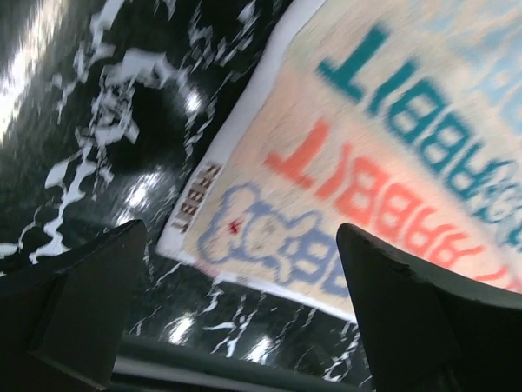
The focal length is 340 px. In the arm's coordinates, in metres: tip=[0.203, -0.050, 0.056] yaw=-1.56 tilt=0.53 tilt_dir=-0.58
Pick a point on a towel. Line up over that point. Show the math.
Towel: pixel (381, 127)
Where the gripper would land: (213, 183)
Gap right in the image ≈ 0.108 m
Gap up in the image ≈ 0.025 m
Image right, in the arm's axes = (cos(yaw), sin(yaw)) = (cos(-1.56), sin(-1.56)) = (0.011, -1.000)
Image up, in the arm's axes = (-sin(yaw), cos(yaw)) = (1.000, 0.011)
Move = gap right × image right + gap up × image up = 0.108 × (0.011, -1.000) + 0.025 × (1.000, 0.011) = (0.026, -0.108) m
Target = tip + move = (0.203, -0.050) + (0.026, -0.108) = (0.229, -0.158) m
Length of the move = √(0.026² + (-0.108)²) = 0.111 m
Lined up already (within 0.02 m)? 0.111 ≥ 0.02, so no
